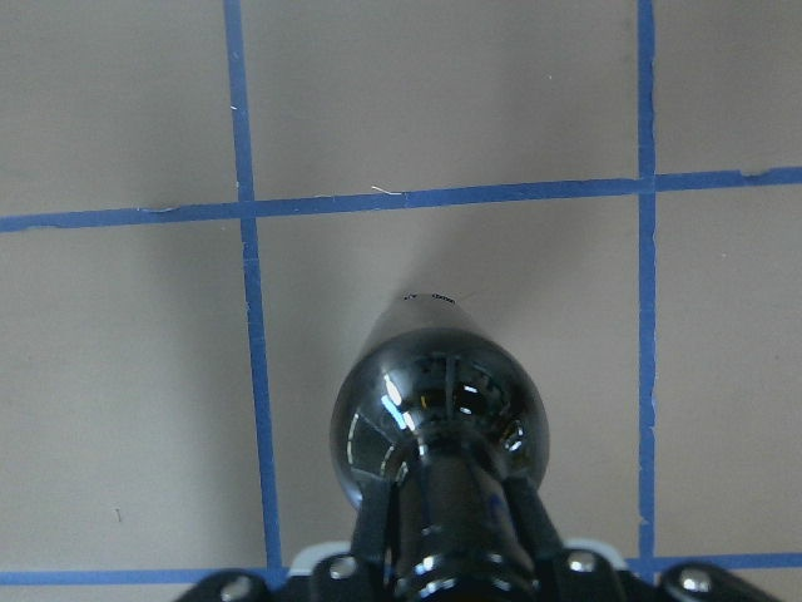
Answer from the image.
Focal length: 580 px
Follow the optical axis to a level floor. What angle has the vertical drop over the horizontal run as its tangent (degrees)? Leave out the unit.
82
